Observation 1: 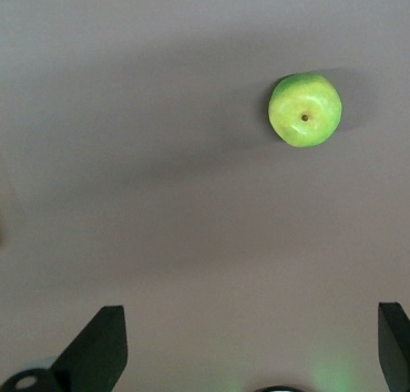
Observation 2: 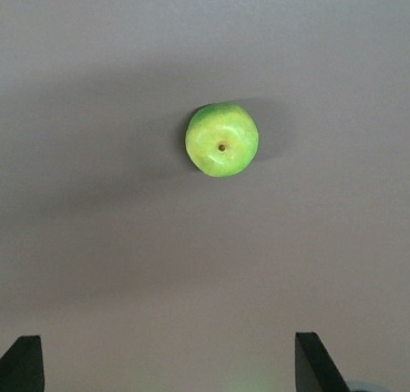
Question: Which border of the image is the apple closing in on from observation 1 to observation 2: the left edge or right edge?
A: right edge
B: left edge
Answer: B

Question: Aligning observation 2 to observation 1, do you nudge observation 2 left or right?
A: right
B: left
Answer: A

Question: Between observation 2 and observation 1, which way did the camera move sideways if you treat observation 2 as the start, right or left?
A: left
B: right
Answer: A

